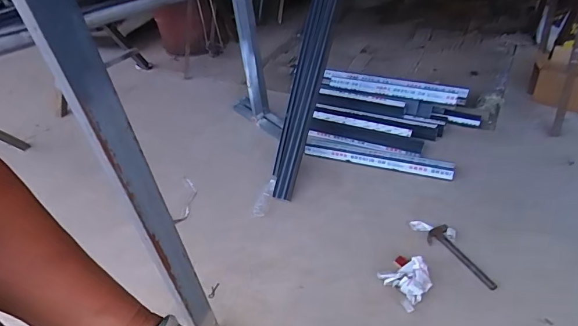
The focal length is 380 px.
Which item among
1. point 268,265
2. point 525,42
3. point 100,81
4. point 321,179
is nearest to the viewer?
point 100,81

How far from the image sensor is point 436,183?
169.2cm

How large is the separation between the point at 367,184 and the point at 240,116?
2.914ft

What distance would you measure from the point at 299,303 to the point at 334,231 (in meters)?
0.320

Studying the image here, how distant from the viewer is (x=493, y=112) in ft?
6.665

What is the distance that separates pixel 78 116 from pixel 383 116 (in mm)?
1559

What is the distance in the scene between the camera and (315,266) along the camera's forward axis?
55.94 inches

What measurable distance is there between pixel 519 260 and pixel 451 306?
31.4 cm

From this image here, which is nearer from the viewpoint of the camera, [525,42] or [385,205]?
[385,205]

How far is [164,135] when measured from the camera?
2160 millimetres

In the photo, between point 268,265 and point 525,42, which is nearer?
point 268,265

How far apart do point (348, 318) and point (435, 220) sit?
1.806 ft

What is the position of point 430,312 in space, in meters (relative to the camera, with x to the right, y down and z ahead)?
(0.465, 0.494, 1.263)

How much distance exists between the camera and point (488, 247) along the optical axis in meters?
1.412

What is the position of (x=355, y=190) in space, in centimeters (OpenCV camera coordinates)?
(29.1, 12.1, 167.2)

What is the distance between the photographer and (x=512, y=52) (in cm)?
237.4

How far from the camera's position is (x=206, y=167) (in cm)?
191.2

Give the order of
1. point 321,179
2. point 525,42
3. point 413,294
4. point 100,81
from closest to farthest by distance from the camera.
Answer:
point 100,81 → point 413,294 → point 321,179 → point 525,42

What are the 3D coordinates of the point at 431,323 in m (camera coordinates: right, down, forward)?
(0.461, 0.519, 1.237)

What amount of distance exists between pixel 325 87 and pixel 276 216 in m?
0.955

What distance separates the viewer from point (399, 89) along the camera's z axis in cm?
205.2

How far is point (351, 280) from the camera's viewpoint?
1.361 meters

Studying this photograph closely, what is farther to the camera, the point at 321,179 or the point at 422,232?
the point at 321,179
